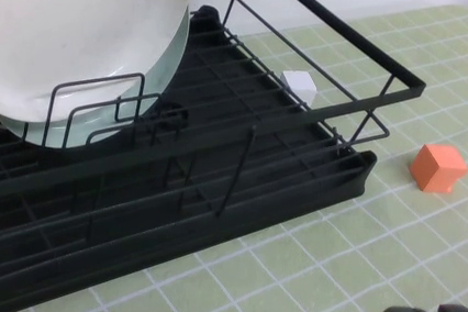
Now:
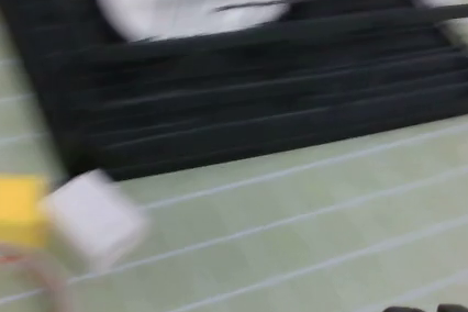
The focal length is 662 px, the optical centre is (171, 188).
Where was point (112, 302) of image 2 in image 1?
out of view
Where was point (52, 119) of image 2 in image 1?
out of view
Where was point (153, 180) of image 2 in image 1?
[38, 308]
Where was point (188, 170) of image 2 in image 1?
[75, 293]
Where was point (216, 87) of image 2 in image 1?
[98, 204]
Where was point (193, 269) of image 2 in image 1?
out of view
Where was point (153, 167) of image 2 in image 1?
[36, 295]
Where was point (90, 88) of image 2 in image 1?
out of view
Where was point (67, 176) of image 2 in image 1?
out of view
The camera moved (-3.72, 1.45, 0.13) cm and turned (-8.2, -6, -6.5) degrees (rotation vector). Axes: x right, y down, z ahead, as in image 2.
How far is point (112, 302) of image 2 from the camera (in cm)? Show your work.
Match in image 1: out of view, so can't triangulate
Depth ~ 42.9 cm
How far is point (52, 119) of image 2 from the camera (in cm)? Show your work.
Match in image 1: out of view, so can't triangulate
Depth ~ 49.4 cm
